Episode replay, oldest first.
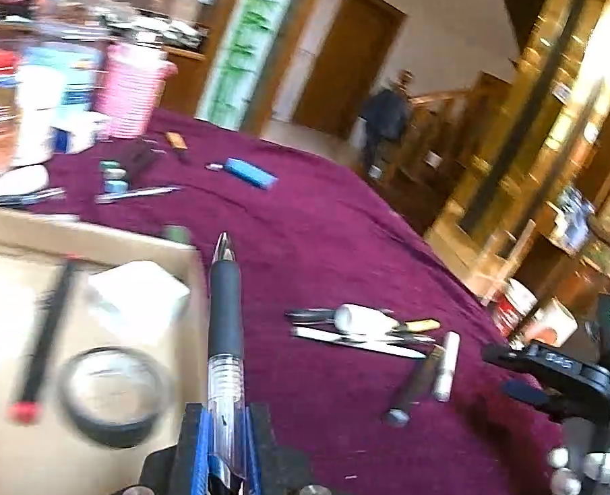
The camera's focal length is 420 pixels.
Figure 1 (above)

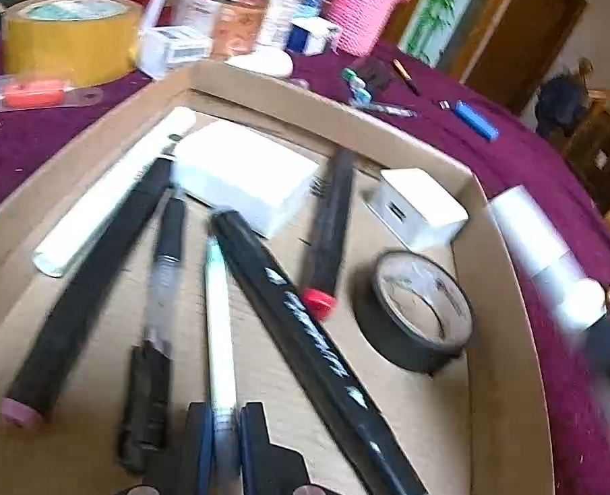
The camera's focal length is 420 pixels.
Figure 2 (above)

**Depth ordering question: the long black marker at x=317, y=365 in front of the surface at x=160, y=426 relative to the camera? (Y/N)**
N

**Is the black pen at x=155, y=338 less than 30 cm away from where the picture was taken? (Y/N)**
Y

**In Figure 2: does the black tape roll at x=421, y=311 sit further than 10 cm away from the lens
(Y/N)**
Y

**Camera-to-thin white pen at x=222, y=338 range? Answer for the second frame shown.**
approx. 14.0 cm

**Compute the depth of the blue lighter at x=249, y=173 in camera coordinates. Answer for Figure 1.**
approx. 61.0 cm

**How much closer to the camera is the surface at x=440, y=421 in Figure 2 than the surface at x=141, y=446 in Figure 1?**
2.8 cm

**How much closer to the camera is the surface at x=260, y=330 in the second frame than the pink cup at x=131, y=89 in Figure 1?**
36.7 cm

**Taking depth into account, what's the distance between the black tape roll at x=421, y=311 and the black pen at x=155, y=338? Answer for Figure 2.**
approx. 12.9 cm

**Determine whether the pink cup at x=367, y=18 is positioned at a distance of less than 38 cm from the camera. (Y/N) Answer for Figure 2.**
N

